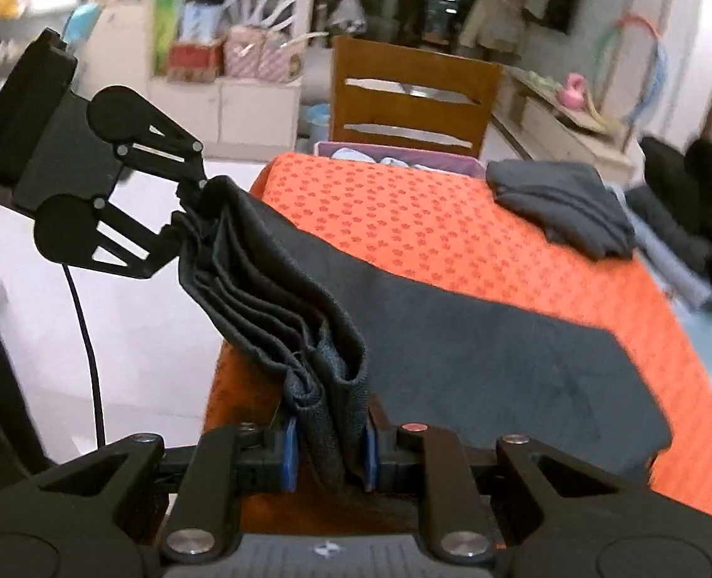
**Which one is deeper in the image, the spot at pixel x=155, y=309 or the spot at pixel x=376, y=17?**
the spot at pixel x=376, y=17

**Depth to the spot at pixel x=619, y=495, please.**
roughly 0.06 m

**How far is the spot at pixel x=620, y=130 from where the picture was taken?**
roughly 2.76 m

